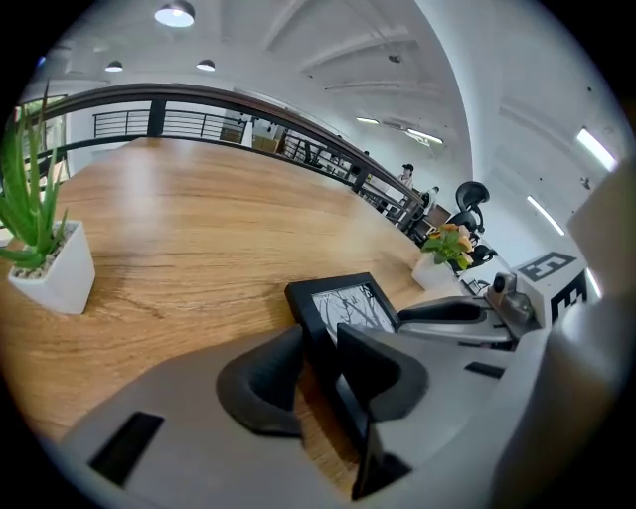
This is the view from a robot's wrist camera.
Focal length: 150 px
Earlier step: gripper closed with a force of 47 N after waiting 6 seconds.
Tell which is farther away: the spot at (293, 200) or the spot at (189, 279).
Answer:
spot at (293, 200)
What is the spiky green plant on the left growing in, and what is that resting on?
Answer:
The spiky green plant is in a white pot on the wooden table.
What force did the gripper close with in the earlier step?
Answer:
47 N
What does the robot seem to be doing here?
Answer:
Gripping a black picture frame
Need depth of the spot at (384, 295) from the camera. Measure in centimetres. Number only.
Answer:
15.1
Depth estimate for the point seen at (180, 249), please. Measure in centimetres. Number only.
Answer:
11.1
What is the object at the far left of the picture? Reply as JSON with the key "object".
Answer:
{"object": "potted plant"}
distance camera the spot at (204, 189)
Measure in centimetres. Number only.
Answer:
19.5
